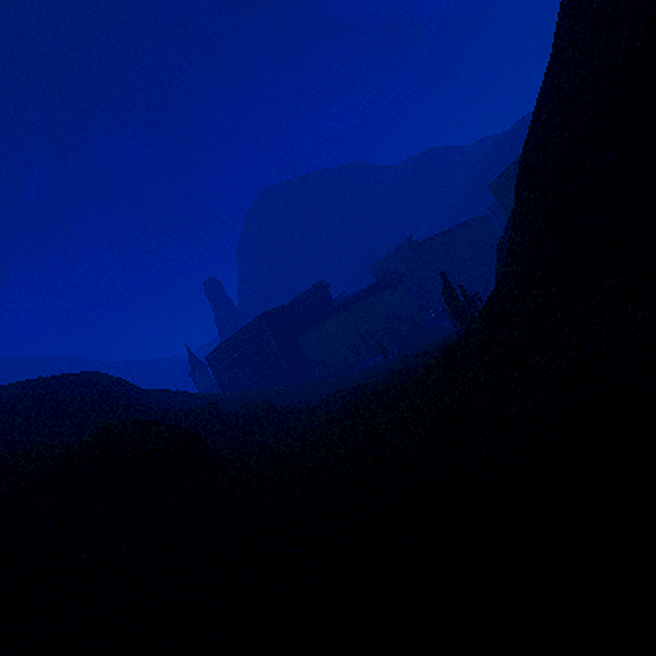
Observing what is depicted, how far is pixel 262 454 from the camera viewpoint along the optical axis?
21.7 m

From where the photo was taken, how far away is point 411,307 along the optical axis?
75204mm

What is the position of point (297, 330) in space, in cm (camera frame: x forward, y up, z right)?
(7899, -55, -400)

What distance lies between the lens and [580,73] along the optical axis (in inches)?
674

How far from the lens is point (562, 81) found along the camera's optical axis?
17857 mm

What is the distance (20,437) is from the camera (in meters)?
31.9

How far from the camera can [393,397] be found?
2104cm

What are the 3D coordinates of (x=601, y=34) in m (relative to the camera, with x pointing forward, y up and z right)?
(16.67, 6.93, 6.36)

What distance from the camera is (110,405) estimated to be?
3710 cm

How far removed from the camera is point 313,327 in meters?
73.4

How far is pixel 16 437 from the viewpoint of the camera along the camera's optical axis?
104 feet

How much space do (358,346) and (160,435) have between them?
5236 cm

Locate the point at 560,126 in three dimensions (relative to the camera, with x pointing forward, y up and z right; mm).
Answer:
(17325, 5004, 5704)
